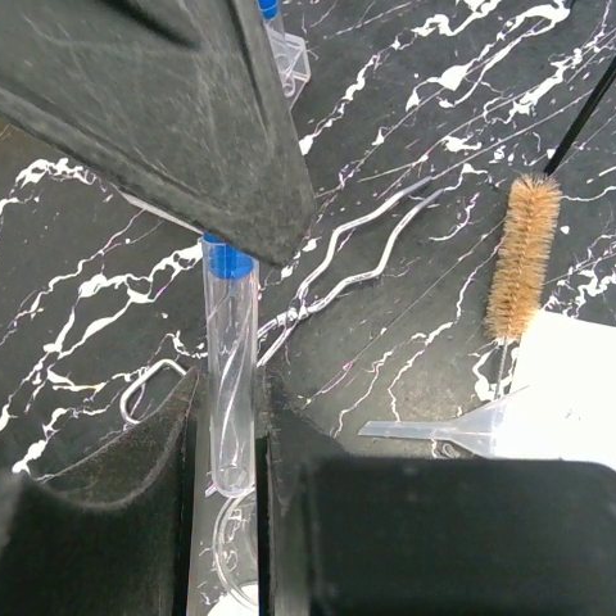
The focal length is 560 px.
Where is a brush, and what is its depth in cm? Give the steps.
Pixel: (534, 191)
Endpoints: (495, 395), (540, 175)
Size in the image = √((540 − 495)² + (395 − 175)²) = 225 px
Actual size ≈ 12.6 cm
Depth = focal length × actual size ÷ size in the image = 560 × 12.6 ÷ 225 = 31.4 cm
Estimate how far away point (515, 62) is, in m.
0.35
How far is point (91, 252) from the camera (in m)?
0.38
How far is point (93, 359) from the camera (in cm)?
35.8
